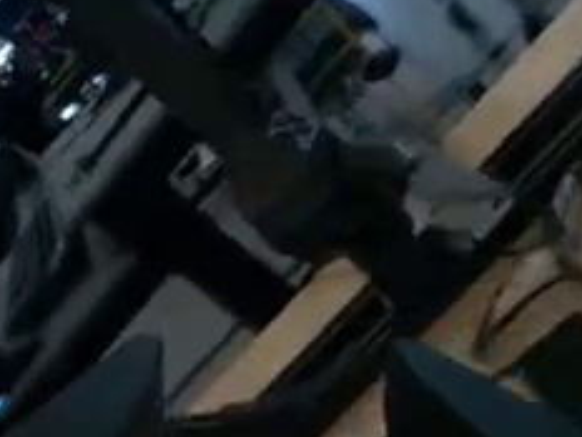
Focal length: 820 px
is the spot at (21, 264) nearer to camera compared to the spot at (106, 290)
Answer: no
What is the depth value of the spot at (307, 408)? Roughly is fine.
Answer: 58 cm
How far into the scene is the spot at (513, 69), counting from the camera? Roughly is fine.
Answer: 71 cm
